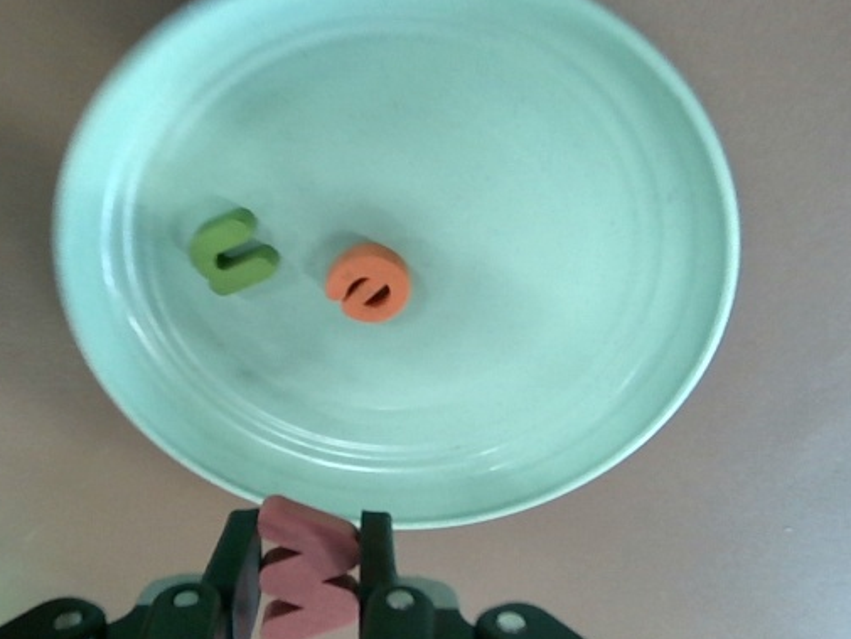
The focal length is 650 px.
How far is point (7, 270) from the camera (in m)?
0.228
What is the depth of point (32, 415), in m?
0.266
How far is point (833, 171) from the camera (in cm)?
18.9
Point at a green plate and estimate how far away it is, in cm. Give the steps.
Position in the image: (149, 91)
Endpoints: (62, 170), (732, 298)
Size in the image = sqrt((732 - 62)**2 + (298 - 170)**2) = 682 px
Actual size ~ 19.0 cm
Depth = focal length * actual size / size in the image = 650 * 19.0 / 682 = 18.1 cm
